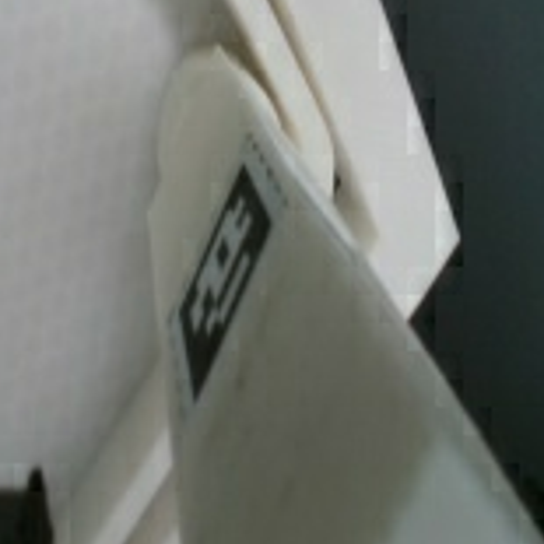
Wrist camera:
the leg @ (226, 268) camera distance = 87 mm
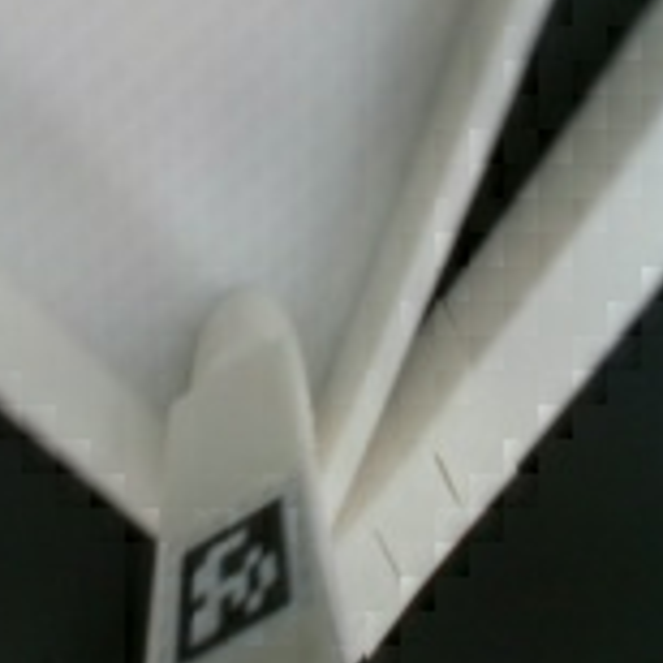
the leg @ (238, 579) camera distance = 107 mm
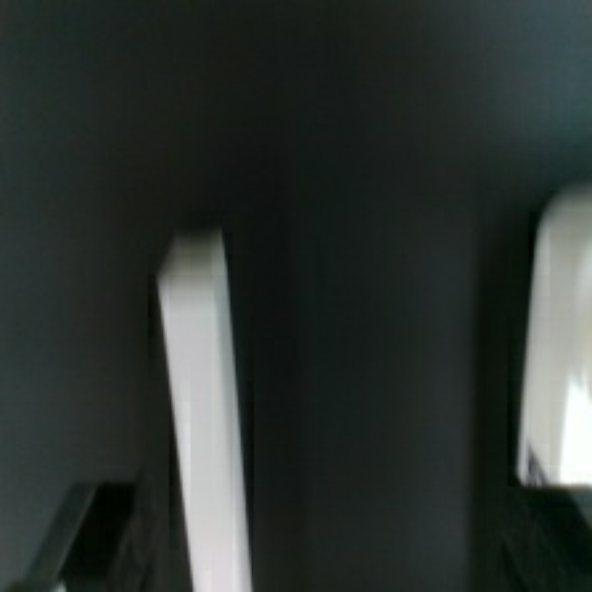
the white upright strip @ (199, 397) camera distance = 186 mm
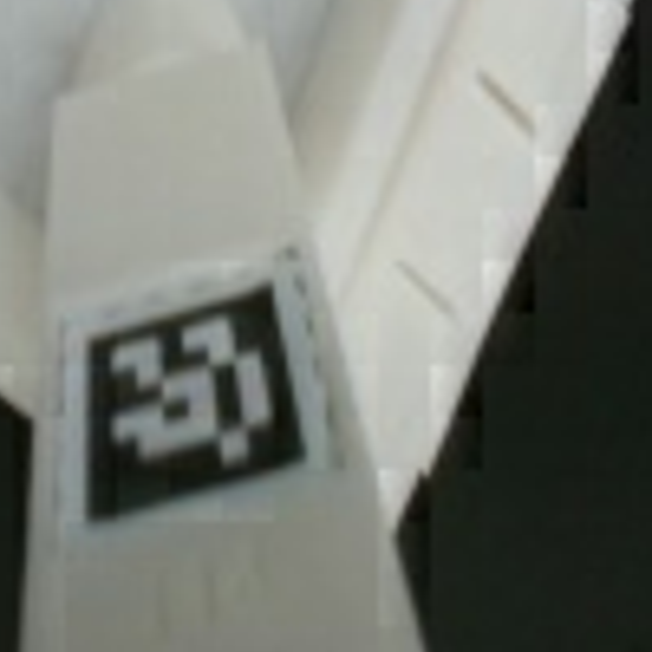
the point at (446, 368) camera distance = 165 mm
